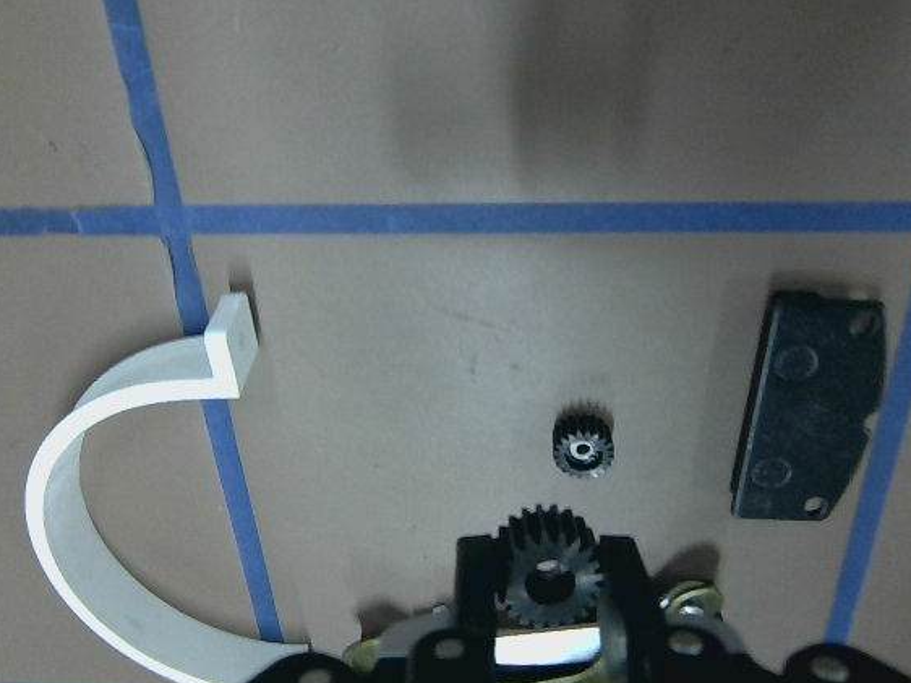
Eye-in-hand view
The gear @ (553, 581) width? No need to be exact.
18 mm
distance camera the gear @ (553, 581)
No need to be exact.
142 mm
